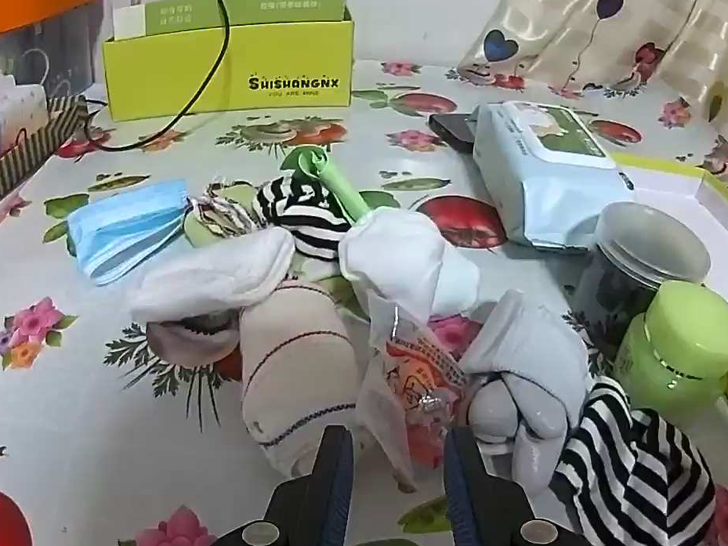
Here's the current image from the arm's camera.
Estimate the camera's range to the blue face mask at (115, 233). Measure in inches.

10.1 in

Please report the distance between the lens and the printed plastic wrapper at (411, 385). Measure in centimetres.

18.4 cm

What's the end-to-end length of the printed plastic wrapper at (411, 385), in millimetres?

66 mm

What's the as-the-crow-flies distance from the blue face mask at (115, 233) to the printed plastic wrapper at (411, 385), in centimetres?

20.6 cm

